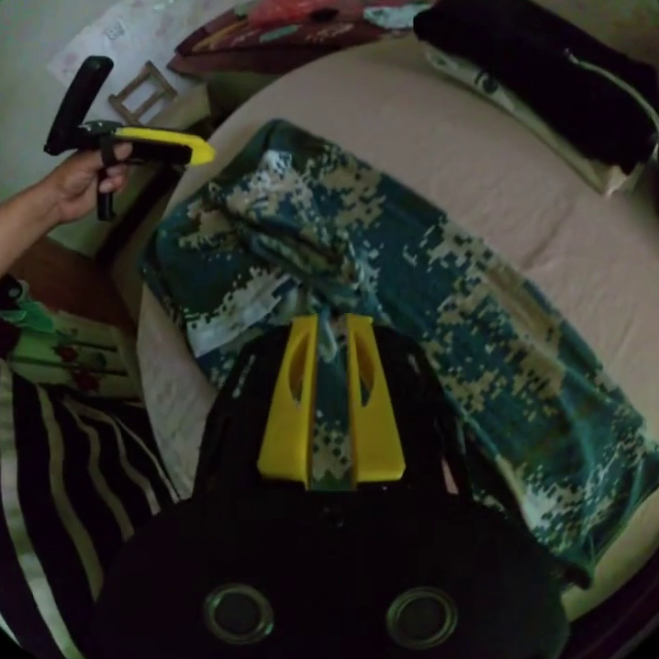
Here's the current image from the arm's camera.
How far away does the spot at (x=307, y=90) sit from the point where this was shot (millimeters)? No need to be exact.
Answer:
~363 mm
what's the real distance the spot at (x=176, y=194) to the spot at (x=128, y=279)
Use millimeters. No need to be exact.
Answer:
~1718 mm
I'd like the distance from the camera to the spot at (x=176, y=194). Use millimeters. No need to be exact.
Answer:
~371 mm
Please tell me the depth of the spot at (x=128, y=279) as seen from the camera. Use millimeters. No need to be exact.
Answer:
~1555 mm
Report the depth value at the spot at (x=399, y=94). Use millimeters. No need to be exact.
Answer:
~312 mm
